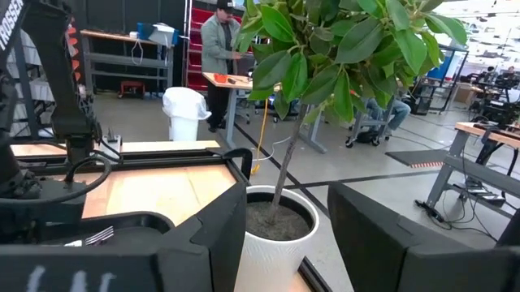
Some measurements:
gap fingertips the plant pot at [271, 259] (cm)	24.0
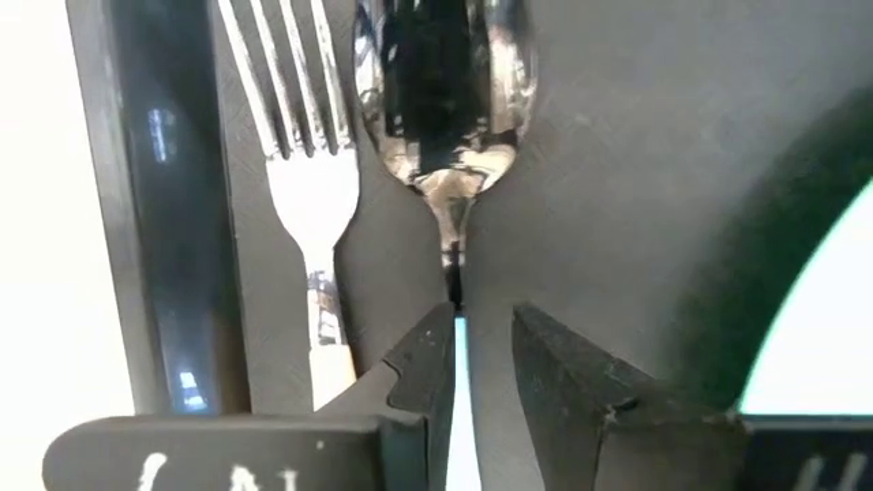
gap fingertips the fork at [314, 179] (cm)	5.9
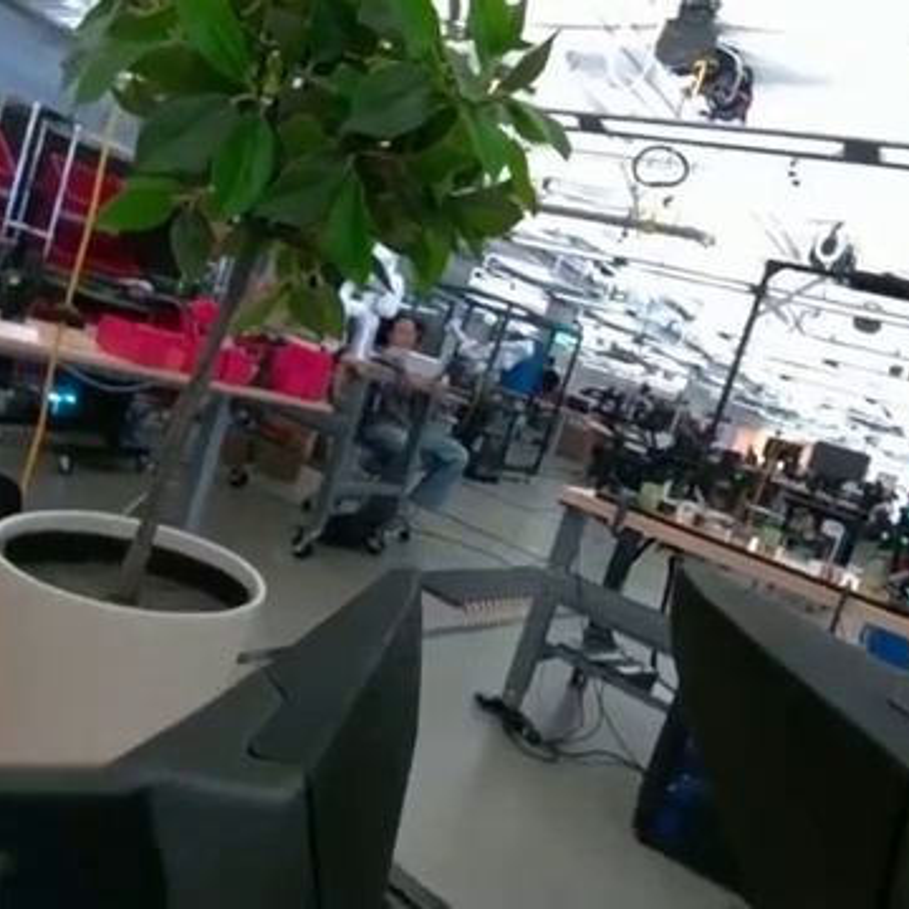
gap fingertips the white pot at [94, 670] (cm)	29.7
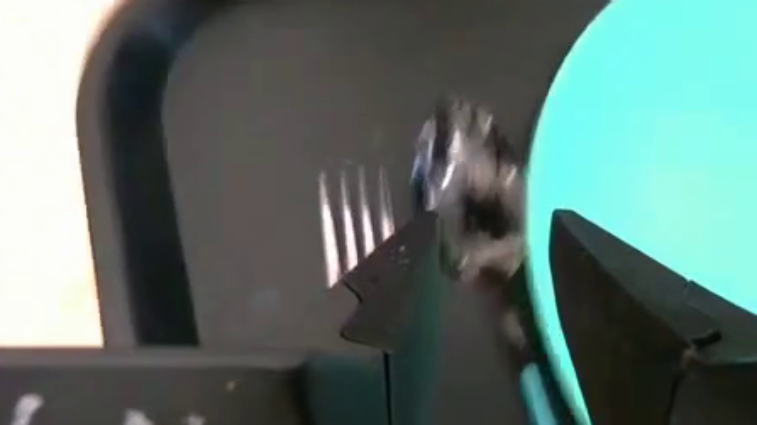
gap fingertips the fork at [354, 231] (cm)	10.4
